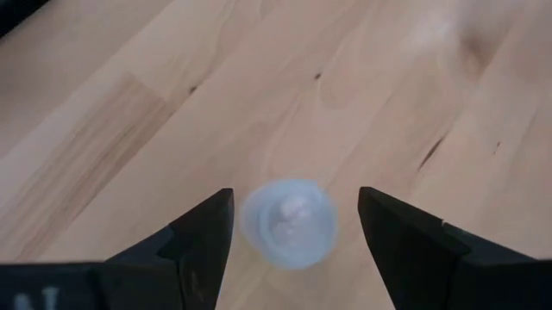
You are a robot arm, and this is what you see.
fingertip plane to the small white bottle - 0.035m
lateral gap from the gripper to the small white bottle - 0.004m to the left
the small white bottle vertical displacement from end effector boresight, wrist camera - 0.036m down
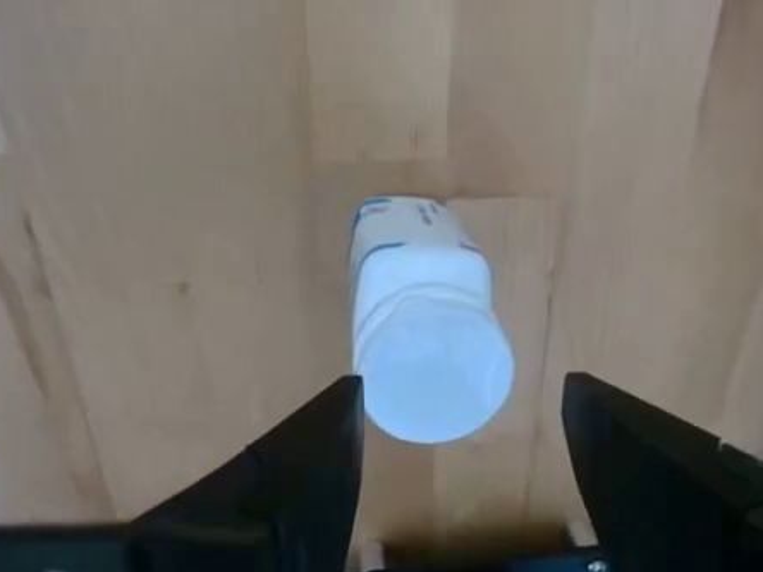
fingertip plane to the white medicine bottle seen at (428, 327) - 0.024m
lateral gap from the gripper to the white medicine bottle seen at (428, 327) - 0.009m to the left
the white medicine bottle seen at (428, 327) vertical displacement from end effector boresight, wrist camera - 0.006m up
